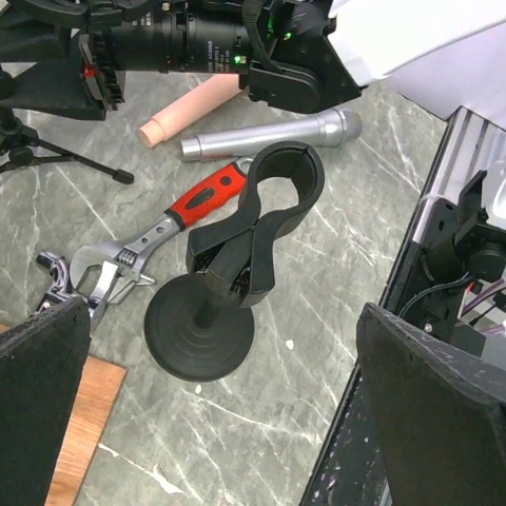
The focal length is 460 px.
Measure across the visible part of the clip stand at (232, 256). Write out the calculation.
True size ~ 5.0 cm
Opposite edges: (190, 235), (274, 277)
Apparent size = sqrt((274 - 190)**2 + (277 - 235)**2) = 94 px
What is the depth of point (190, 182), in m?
0.527
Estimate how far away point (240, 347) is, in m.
0.456
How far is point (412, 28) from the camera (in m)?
0.281
